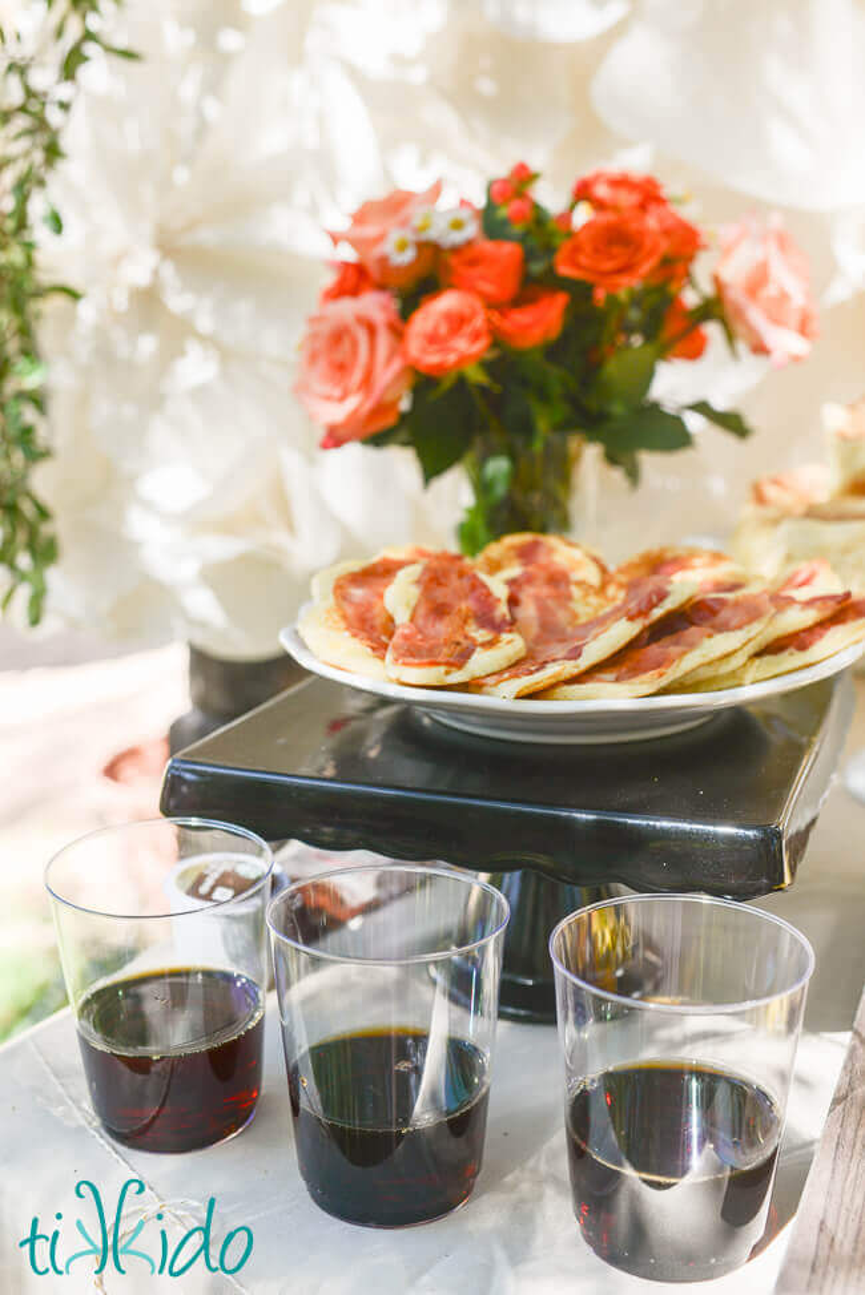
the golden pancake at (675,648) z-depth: 74.6 cm
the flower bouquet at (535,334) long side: 28.3 cm
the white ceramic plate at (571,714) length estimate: 21.4 cm
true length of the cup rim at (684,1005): 8.3 cm
